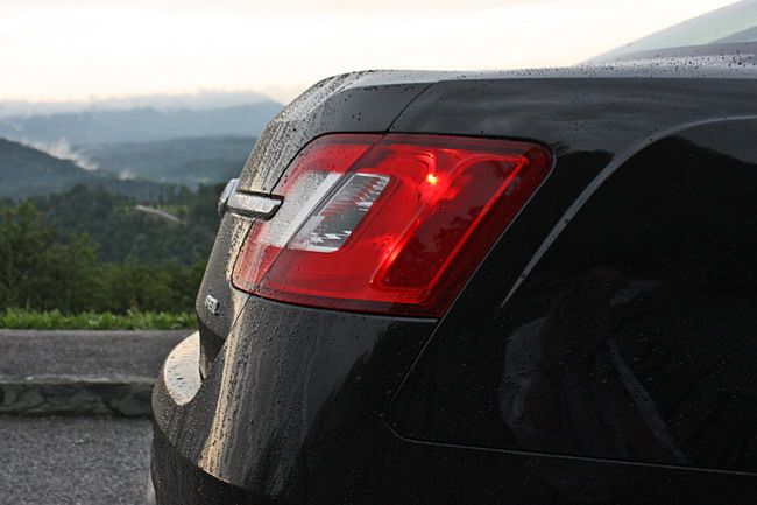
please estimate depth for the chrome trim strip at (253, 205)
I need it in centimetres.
The camera is 157.0 centimetres from the chrome trim strip at (253, 205).
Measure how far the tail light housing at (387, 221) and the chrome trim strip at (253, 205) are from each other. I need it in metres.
That's roughly 0.172 metres.
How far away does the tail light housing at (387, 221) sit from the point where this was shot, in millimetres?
The tail light housing at (387, 221) sits about 1558 millimetres away.
